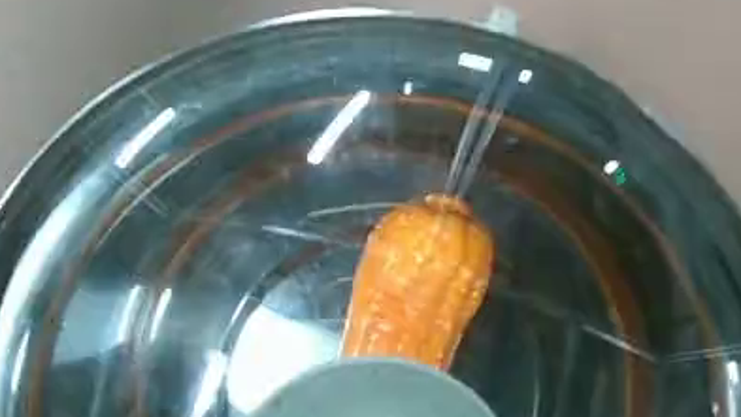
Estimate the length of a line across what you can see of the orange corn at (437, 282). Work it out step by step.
Physical size ≈ 4.4 cm
Endpoints: (357, 267), (487, 292)
Apparent size = √((487 − 357)² + (292 − 267)²) = 132 px
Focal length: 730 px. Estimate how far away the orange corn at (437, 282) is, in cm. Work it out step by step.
Distance from the camera = focal length × physical size / apparent size = 730 × 4.4 / 132 = 24.3 cm
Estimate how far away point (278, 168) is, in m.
0.224
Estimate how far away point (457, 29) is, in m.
0.199
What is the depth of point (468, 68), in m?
0.205
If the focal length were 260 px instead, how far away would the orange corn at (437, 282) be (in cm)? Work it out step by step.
Distance from the camera = focal length × physical size / apparent size = 260 × 4.4 / 132 = 8.7 cm
